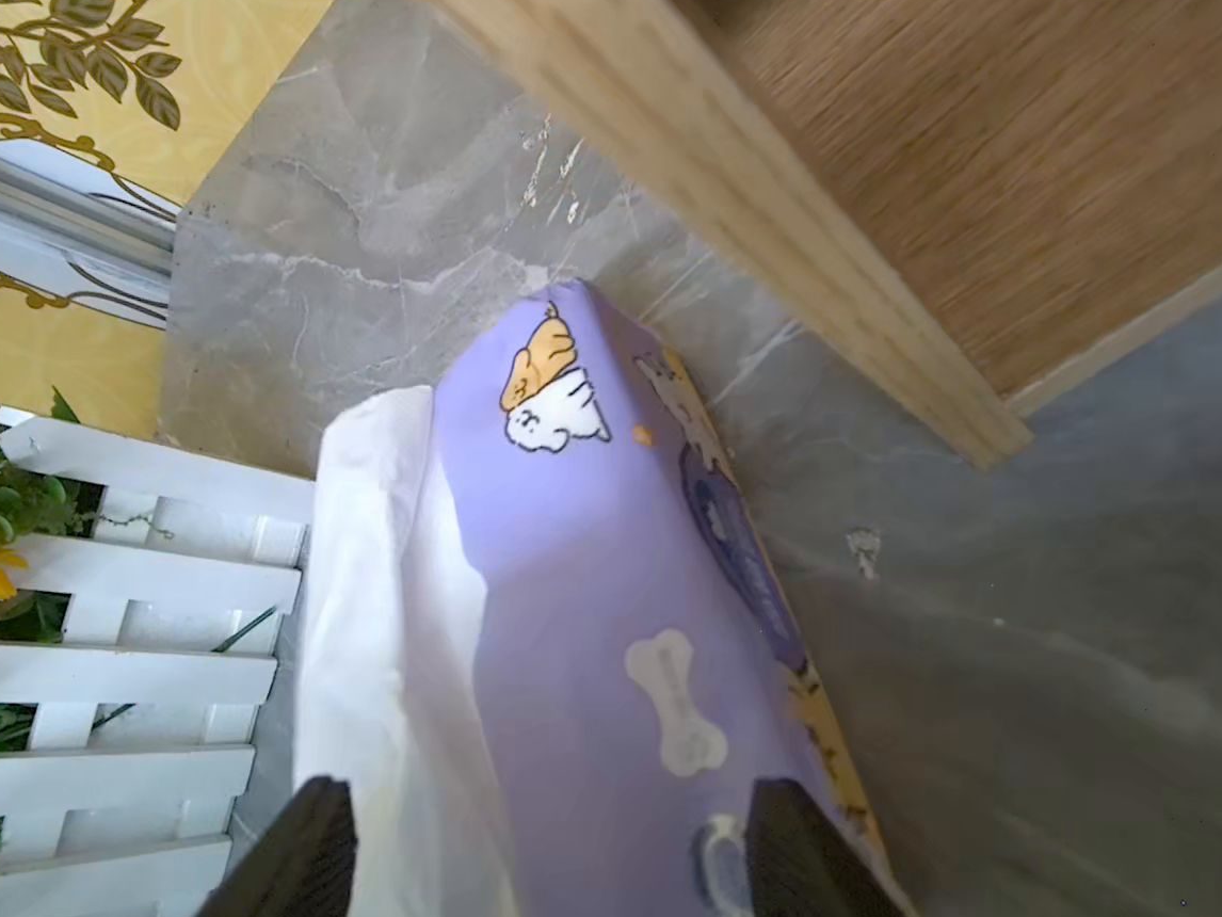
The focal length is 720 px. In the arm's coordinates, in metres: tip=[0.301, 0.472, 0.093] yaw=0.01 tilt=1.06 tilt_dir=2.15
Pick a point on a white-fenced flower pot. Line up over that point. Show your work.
White-fenced flower pot: at (112, 650)
Where the gripper would land: (656, 800)
Offset right in the image ≈ -0.237 m
Offset up in the image ≈ 0.027 m
Image right, in the arm's axes = (cos(yaw), sin(yaw)) = (cos(0.01), sin(0.01)) = (1.000, 0.010)
Image up, in the arm's axes = (-sin(yaw), cos(yaw)) = (-0.010, 1.000)
Move = offset right * image right + offset up * image up = -0.237 * (1.000, 0.010) + 0.027 * (-0.010, 1.000) = (-0.237, 0.025) m
Target = tip + move = (0.301, 0.472) + (-0.237, 0.025) = (0.064, 0.497) m
Length of the move = sqrt((-0.237)^2 + 0.025^2) = 0.238 m
Lined up before moving (within 0.02 m)? 0.238 >= 0.02, so no
